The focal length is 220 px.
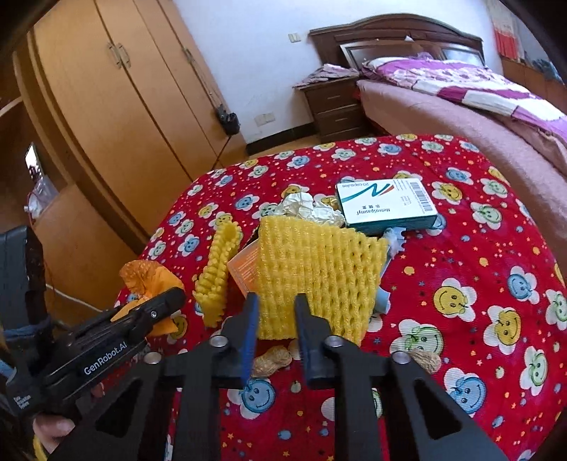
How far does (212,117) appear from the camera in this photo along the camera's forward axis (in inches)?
49.18

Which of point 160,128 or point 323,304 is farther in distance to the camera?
point 160,128

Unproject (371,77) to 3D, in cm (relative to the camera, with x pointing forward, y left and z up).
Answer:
(116.7, -68.2, 122.2)

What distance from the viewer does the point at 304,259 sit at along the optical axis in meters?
0.13

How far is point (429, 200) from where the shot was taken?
0.16 metres

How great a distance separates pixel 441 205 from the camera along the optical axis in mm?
178

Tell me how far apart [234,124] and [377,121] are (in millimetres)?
1014

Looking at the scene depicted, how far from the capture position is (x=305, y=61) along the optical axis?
1367 millimetres

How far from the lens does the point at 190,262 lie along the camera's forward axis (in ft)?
0.85

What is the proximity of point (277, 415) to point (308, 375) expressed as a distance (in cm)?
8.8

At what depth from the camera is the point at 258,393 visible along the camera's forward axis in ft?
0.42

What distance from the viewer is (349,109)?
1.37m

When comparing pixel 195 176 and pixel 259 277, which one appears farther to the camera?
pixel 195 176

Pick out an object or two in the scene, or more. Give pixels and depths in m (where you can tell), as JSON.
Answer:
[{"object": "orange card", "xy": [245, 266], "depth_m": 0.159}, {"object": "big yellow foam fruit net", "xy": [315, 270]}]

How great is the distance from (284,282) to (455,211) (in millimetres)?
187

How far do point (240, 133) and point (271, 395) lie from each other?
80.40 inches

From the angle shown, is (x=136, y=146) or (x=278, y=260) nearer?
(x=278, y=260)

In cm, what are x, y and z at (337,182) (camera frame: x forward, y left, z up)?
(26.7, -7.5, 7.8)
